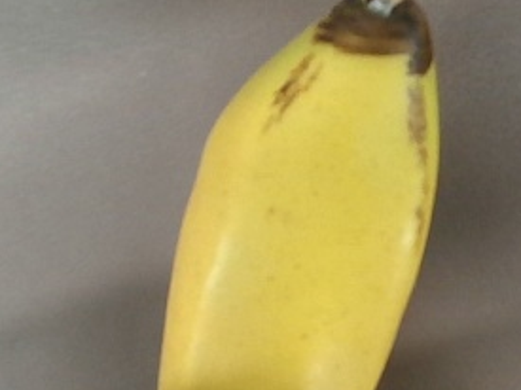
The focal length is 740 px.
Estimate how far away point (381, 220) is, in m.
0.101
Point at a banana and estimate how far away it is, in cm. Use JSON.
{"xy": [302, 237], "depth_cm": 10.0}
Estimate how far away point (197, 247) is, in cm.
10.3
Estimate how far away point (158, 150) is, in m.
0.165
